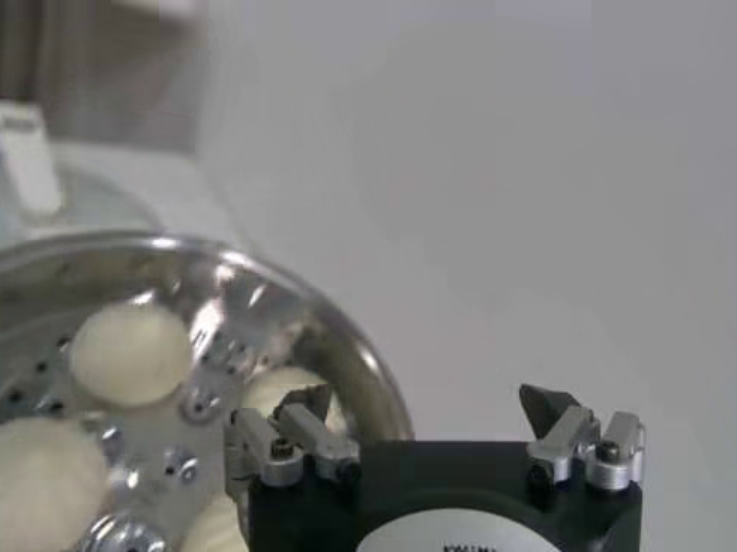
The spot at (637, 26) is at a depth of 358mm.
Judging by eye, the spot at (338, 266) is 646mm from the camera.
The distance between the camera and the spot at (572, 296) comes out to 423mm.
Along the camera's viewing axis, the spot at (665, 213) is 360mm out.
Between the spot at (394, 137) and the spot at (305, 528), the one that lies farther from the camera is the spot at (394, 137).
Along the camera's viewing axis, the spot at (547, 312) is 443mm out.
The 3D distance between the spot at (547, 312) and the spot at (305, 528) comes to 359mm.
